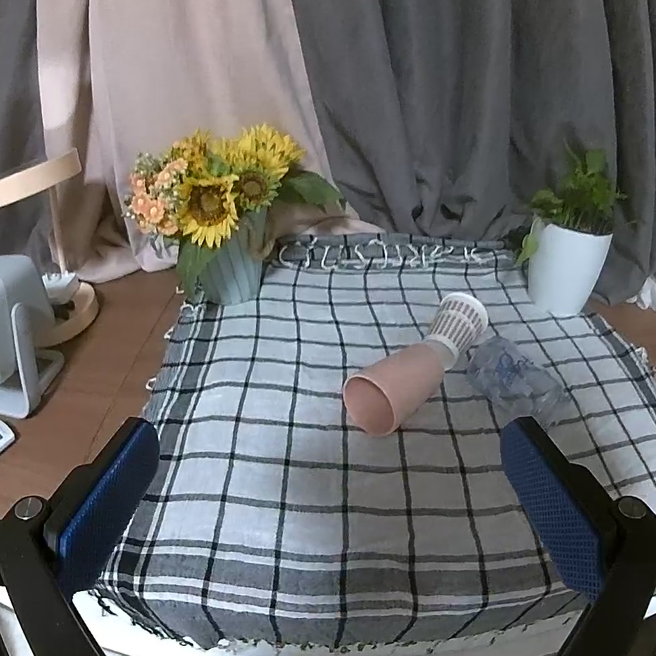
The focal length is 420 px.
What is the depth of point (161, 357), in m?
0.56
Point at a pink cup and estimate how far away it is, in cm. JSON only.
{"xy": [396, 385], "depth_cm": 41.5}
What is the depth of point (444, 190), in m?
0.72
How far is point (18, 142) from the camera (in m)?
0.62
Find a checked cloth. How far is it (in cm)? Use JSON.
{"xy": [280, 525], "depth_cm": 34.2}
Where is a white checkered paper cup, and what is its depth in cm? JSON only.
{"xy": [460, 321], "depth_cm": 51.8}
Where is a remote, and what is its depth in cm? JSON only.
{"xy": [2, 436], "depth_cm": 38.9}
